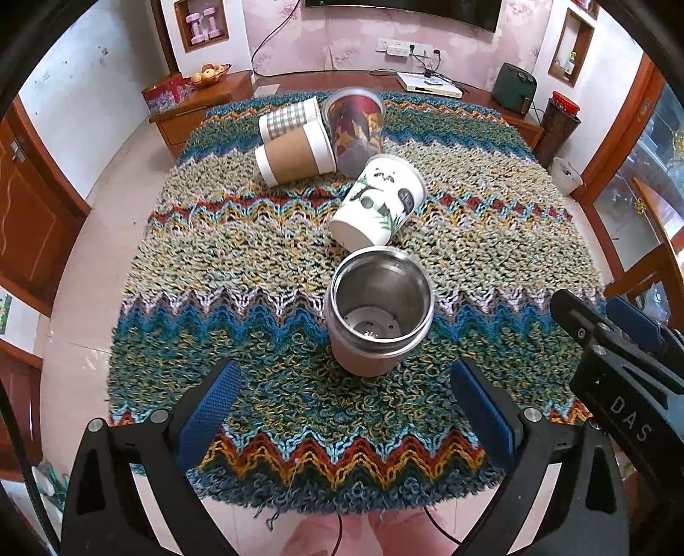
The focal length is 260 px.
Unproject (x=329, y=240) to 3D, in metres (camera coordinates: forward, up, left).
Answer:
(0.268, 0.047, 0.014)

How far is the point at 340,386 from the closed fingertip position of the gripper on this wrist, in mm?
91

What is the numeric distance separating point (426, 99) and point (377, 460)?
61.0 centimetres

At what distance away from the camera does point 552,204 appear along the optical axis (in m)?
0.31

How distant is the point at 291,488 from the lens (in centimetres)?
16.8

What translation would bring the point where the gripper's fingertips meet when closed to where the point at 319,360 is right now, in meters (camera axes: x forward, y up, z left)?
(0.087, -0.029, 0.020)

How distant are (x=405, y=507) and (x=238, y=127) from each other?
568 mm

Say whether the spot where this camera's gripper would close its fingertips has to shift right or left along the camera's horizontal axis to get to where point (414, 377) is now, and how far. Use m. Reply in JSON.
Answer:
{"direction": "right", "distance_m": 0.061}

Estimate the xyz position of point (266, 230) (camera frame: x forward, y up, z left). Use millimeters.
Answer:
(276, 61, 85)

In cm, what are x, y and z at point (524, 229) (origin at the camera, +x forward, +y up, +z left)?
(28.1, 7.4, -23.9)

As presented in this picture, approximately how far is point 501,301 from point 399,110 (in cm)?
37.5

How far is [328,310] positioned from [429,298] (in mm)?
56

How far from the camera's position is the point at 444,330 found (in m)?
0.23

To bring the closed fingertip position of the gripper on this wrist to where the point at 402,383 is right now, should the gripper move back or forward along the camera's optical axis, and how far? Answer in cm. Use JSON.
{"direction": "forward", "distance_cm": 7.9}

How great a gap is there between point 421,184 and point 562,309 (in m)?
0.17

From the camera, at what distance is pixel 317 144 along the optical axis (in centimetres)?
25.4

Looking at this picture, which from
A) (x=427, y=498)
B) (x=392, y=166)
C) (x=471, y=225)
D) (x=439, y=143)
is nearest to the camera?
(x=427, y=498)

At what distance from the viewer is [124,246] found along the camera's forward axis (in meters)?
1.08

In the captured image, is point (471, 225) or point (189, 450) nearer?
point (189, 450)

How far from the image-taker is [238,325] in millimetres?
231

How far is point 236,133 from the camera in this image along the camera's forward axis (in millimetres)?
369

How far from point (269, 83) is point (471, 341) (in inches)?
62.57

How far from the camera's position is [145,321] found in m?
0.23

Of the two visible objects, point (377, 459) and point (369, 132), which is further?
point (369, 132)

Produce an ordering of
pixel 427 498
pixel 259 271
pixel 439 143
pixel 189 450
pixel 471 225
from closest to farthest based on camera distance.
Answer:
pixel 189 450, pixel 427 498, pixel 259 271, pixel 471 225, pixel 439 143

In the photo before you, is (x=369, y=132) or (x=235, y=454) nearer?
(x=235, y=454)

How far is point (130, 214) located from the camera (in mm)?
1179
